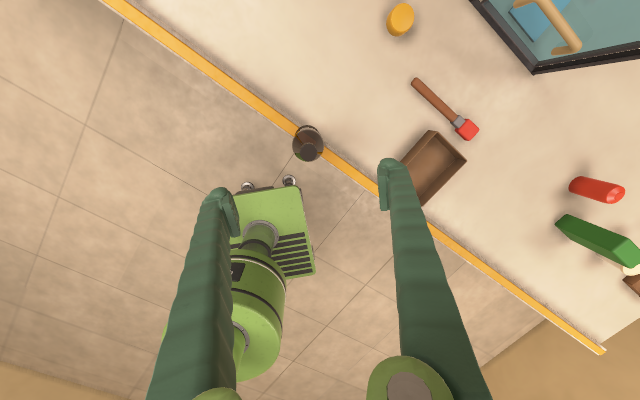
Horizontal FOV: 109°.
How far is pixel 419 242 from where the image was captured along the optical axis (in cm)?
10.4

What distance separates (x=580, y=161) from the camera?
81.1 centimetres

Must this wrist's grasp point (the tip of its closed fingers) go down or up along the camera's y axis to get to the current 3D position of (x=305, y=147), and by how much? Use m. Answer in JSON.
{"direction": "up", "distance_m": 0.091}

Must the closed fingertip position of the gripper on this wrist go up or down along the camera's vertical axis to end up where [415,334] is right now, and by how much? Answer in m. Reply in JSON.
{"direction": "down", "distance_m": 0.047}

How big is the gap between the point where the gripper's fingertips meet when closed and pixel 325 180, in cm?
150.4

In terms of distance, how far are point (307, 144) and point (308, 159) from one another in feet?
0.094

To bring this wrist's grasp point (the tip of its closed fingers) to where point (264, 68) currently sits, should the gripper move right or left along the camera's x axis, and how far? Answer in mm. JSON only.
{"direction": "left", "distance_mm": 143}

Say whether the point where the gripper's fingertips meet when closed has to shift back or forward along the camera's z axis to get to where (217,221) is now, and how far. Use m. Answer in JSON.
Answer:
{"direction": "back", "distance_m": 0.068}

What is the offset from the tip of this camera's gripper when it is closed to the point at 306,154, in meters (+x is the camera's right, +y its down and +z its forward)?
(-0.013, -0.079, 0.213)

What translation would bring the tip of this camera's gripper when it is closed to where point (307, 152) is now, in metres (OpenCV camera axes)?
(-0.011, -0.083, 0.211)

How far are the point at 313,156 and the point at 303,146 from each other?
2.7 centimetres

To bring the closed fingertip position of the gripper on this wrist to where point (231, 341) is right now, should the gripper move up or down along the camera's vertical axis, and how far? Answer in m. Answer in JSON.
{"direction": "down", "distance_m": 0.068}

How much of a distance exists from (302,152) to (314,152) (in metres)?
0.023

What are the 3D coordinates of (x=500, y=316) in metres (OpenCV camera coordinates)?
(1.854, 1.196, 2.372)

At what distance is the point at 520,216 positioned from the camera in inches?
34.59

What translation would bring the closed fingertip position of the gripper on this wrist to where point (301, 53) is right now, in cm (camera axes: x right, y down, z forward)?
(-3.8, -39.8, 40.9)

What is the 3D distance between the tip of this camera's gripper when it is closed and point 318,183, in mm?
1506

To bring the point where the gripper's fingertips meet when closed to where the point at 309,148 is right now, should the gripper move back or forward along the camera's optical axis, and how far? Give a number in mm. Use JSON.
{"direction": "forward", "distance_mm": 209}

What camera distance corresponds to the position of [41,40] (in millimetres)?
1323

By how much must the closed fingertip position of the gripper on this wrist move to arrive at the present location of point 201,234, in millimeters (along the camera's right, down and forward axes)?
(-62, 31, -86)
